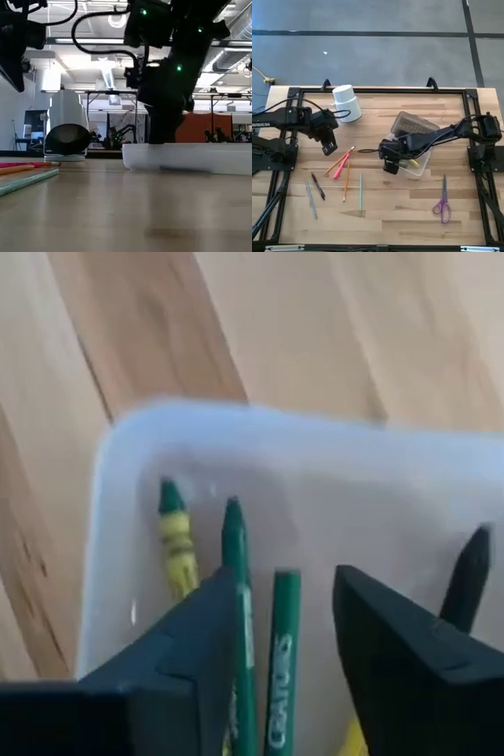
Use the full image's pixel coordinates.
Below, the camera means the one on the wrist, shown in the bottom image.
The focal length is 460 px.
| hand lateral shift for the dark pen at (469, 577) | Right: 6.5 centimetres |
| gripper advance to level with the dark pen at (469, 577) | 3.5 centimetres |
